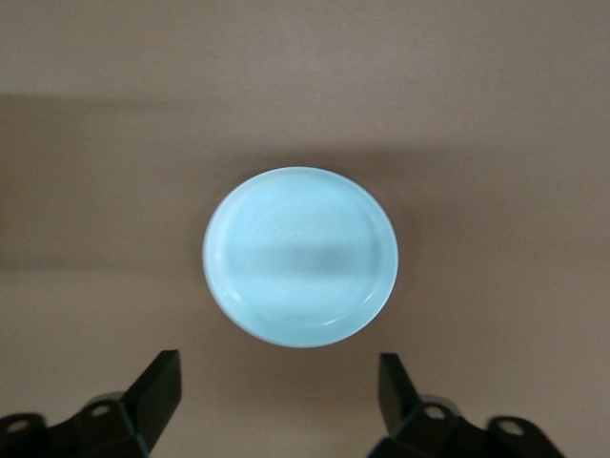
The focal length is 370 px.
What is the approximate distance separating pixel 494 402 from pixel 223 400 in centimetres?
30.4

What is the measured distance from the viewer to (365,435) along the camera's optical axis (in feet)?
1.402

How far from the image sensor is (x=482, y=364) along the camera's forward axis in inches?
15.36

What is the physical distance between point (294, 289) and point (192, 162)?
0.157 metres

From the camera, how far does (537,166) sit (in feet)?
1.069

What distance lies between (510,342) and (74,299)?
0.463 meters

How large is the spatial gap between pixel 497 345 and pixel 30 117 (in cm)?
50.9

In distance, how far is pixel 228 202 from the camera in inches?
13.33

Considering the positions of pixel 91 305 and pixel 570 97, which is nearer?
pixel 570 97

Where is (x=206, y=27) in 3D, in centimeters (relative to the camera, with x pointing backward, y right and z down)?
(-30.7, -8.5, -17.0)

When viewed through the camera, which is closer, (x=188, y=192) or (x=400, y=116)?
(x=400, y=116)

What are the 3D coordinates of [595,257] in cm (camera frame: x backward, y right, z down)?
(-34.8, 27.4, 2.5)

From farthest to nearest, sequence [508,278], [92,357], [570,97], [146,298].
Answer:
1. [92,357]
2. [146,298]
3. [508,278]
4. [570,97]

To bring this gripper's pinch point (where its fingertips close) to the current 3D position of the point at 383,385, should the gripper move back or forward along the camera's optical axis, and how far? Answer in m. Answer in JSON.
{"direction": "back", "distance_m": 0.025}

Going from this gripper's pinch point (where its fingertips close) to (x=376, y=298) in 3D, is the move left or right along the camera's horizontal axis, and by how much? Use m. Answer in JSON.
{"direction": "right", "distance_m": 0.078}

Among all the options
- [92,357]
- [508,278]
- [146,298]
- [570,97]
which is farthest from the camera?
[92,357]

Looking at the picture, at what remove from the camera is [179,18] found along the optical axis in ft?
1.004

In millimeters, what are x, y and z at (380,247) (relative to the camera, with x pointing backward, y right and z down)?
(-347, 69, 16)

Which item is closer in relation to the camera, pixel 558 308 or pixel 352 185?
pixel 352 185

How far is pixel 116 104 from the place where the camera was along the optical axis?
0.330m

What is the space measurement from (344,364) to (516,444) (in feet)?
1.054

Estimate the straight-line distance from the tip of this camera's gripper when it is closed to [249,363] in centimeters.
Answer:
26.3

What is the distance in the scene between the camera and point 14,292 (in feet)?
1.296

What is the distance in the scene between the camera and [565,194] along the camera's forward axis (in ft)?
1.088

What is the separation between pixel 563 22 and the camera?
292 millimetres

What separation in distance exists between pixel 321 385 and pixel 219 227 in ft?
0.693

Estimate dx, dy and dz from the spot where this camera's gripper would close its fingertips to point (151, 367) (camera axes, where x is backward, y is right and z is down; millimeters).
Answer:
(30, -46, -10)
